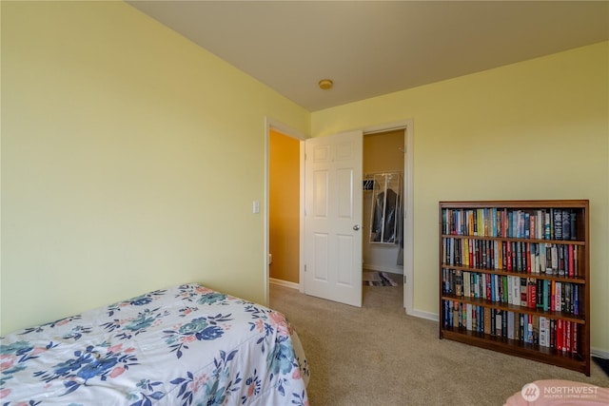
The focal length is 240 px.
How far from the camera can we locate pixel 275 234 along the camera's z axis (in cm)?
361

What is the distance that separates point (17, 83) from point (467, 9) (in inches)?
95.7

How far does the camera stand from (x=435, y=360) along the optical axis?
1786 millimetres

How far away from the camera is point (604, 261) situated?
1.79 m

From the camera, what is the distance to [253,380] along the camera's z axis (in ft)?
3.33

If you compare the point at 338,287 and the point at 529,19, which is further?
the point at 338,287

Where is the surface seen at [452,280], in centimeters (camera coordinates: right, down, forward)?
(131, 69, 215)

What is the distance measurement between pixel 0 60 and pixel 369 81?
244 cm

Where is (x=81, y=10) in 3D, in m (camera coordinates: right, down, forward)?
(-1.18, -1.02, 1.28)

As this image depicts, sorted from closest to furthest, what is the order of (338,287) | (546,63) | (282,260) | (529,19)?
(529,19) < (546,63) < (338,287) < (282,260)

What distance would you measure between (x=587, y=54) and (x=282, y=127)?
2.55 metres

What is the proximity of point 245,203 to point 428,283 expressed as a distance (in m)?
2.01

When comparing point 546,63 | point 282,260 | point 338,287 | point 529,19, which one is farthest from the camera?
point 282,260

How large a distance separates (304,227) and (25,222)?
94.9 inches

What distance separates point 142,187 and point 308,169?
1934 mm

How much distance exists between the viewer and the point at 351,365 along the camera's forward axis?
5.70 ft

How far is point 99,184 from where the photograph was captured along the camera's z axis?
1.34m

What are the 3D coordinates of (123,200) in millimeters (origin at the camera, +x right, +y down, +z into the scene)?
(-1074, -17, 1434)

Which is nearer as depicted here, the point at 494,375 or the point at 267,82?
the point at 494,375

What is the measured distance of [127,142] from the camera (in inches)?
57.4

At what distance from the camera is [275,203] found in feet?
11.8

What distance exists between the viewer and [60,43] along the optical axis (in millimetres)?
1212

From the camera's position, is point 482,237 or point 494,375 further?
point 482,237
